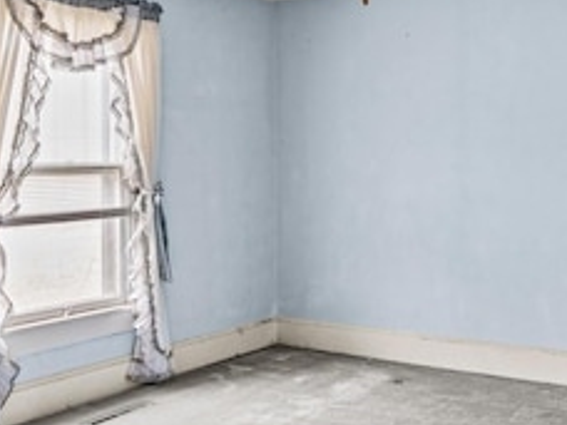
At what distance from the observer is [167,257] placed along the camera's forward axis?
5.30 m

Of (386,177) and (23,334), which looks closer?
(23,334)

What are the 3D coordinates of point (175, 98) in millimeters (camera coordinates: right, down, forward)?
(-669, -721, 5444)

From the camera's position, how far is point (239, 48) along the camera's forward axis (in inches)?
234

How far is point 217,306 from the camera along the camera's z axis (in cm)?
579

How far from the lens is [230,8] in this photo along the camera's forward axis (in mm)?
5851

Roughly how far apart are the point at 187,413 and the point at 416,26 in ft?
9.38

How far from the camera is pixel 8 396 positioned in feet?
14.5

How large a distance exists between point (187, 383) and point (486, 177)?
226cm

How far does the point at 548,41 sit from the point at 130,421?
3235mm

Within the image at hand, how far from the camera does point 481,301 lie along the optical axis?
527cm

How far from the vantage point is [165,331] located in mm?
5224

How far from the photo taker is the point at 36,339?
4597 mm

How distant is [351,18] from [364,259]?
5.50 ft

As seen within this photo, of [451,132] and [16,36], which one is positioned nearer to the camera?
[16,36]

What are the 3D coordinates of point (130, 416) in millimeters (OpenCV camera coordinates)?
(-802, 1092, 4562)

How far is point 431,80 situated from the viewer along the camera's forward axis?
546cm

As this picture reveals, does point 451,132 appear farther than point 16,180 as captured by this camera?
Yes

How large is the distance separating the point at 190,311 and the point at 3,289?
55.1 inches

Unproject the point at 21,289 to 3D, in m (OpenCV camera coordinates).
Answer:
(-1.38, 0.42, 4.65)

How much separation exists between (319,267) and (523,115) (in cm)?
185
